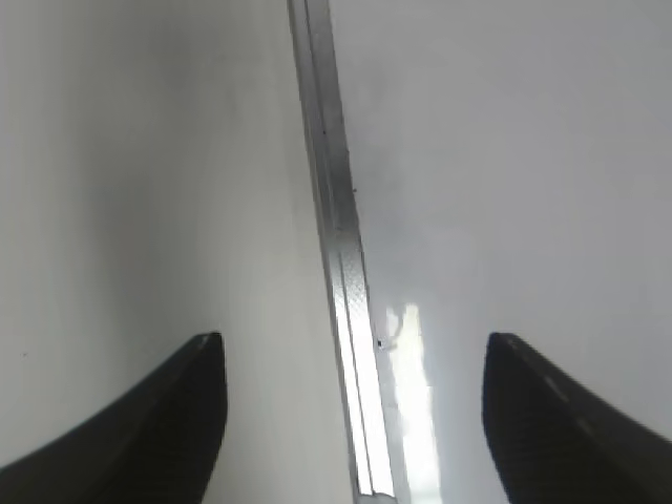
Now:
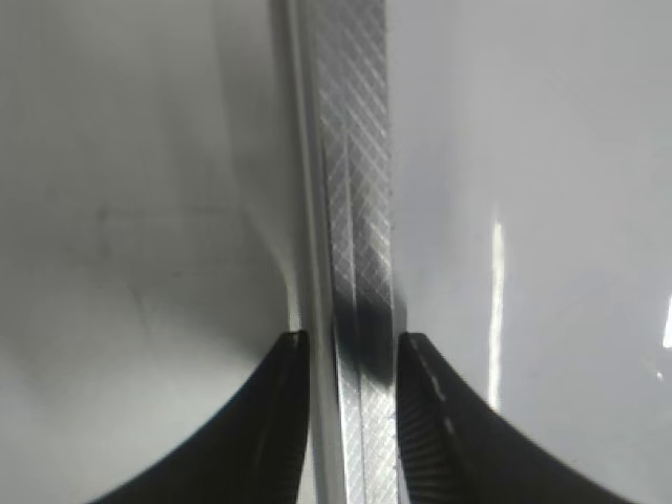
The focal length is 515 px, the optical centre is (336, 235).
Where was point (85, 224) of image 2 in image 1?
[206, 63]
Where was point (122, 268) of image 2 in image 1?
[220, 86]
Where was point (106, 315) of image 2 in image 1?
[213, 109]
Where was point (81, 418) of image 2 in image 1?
[200, 162]
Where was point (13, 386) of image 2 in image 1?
[173, 139]
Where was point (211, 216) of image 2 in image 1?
[258, 60]
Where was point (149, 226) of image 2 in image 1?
[232, 66]
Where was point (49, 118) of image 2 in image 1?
[195, 17]
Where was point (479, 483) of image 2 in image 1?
on the gripper
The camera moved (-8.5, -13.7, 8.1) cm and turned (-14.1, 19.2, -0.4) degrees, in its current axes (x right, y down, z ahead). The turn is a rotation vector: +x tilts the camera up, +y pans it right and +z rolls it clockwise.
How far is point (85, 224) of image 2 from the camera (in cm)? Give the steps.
Match in image 1: (206, 63)
Lens distortion: small
With the camera's turn undone = (206, 63) rotated by (14.1, -19.2, 0.4) degrees = (-38, -145)
Shift in y = -145 - 224 = -369 px
Pixels from centre = -145 - 235 = -380 px
Depth = (focal length * move down - pixels from centre * move ahead) / shift = (515 * (-13.7) - (-380) * 8.1) / (-369) = (-7055.5 - (-3078)) / (-369) = -3977.5 / (-369) = 10.8 cm
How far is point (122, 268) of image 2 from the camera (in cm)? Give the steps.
Match in image 1: (220, 86)
Lens distortion: small
With the camera's turn undone = (220, 86) rotated by (14.1, -19.2, 0.4) degrees = (-13, -107)
Shift in y = -107 - 268 = -375 px
Pixels from centre = -107 - 235 = -342 px
Depth = (focal length * move down - pixels from centre * move ahead) / shift = (515 * (-13.7) - (-342) * 8.1) / (-375) = (-7055.5 - (-2770.2)) / (-375) = -4285.3 / (-375) = 11.4 cm
